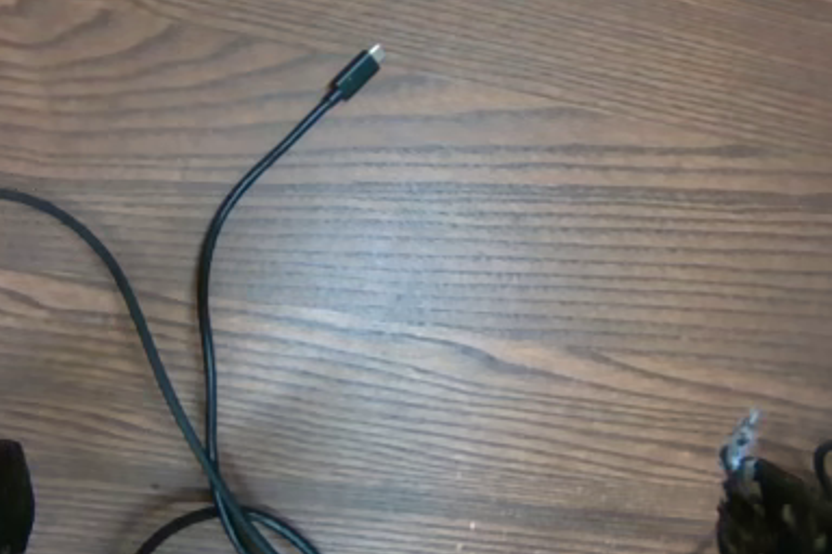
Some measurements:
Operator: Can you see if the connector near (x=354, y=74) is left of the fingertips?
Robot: Yes.
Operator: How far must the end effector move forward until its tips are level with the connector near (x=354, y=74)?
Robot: Approximately 26.1 cm.
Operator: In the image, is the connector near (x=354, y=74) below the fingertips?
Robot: No.
